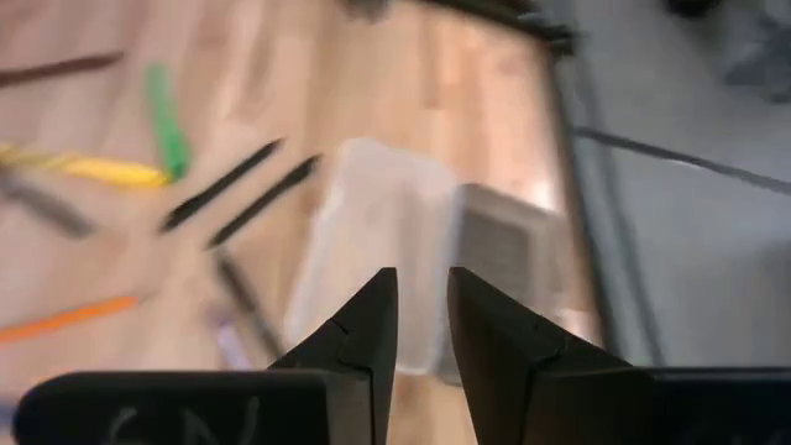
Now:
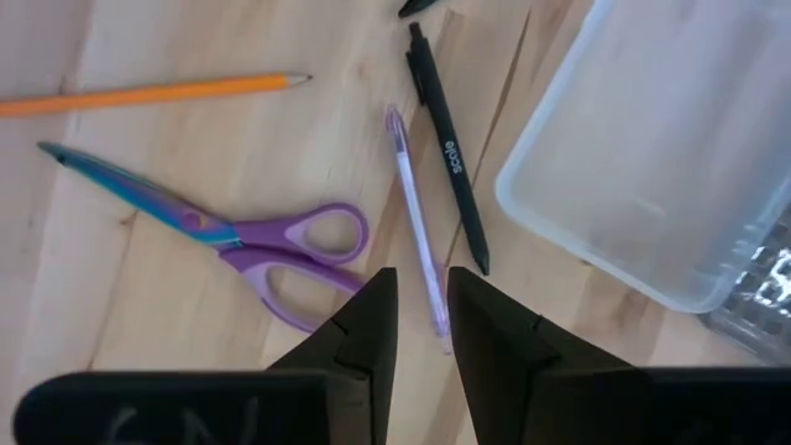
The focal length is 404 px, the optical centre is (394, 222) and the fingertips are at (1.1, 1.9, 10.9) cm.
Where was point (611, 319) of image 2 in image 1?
[397, 402]
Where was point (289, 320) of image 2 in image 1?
out of view
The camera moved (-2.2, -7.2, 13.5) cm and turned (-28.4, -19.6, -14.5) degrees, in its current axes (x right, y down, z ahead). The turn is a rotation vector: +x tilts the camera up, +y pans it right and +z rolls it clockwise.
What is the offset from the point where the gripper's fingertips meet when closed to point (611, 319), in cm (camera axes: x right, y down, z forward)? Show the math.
In image 1: (397, 402)
Lens distortion: small
Without the rotation = (397, 402) rotated by (28.4, 19.6, 14.5) degrees = (516, 207)
Shift in y = 207 - 319 = -112 px
Pixels from centre = 207 - 222 = -15 px
Depth = (focal length * move down - pixels from centre * move ahead) / shift = (404 * (-7.2) - (-15) * 13.5) / (-112) = (-2908.8 - (-202.5)) / (-112) = -2706.3 / (-112) = 24.2 cm
Right of the camera = (x - centre x) * depth / focal length = (611 - 394) * 24.2 / 404 = 13.0 cm
Down from the camera = (y - centre y) * depth / focal length = (319 - 222) * 24.2 / 404 = 5.8 cm
From the fingertips = (right, down, depth) - fingertips = (13.0, 5.8, 24.2) - (1.1, 1.9, 10.9) = (11.9, 3.9, 13.3) cm
Would closing now pinch that exact spot? no
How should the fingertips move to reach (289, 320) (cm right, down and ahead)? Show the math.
In image 1: out of view, so can't triangulate
Estimated depth ≈ 22.8 cm
Right of the camera = (x - centre x) * depth / focal length = (289 - 394) * 22.8 / 404 = -5.9 cm
Down from the camera = (y - centre y) * depth / focal length = (320 - 222) * 22.8 / 404 = 5.5 cm
From the fingertips = (right, down, depth) - fingertips = (-5.9, 5.5, 22.8) - (1.1, 1.9, 10.9) = (-7.0, 3.6, 11.9) cm
Would closing now pinch that exact spot? no
